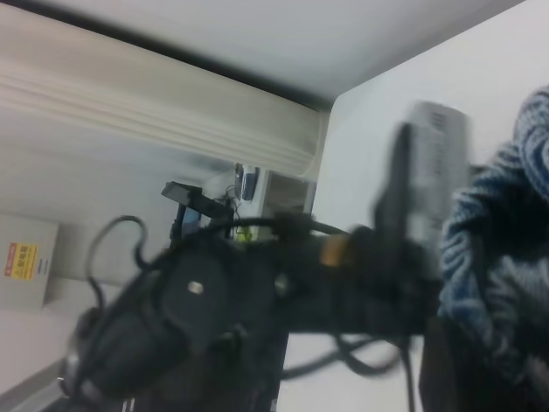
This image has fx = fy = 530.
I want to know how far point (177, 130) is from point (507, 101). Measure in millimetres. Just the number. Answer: 653
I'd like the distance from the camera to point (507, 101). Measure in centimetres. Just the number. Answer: 56.1
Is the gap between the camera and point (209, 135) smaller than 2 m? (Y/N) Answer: Y
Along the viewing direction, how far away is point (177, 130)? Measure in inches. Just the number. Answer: 41.2
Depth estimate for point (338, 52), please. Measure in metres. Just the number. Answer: 0.906
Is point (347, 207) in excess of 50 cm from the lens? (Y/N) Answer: Y
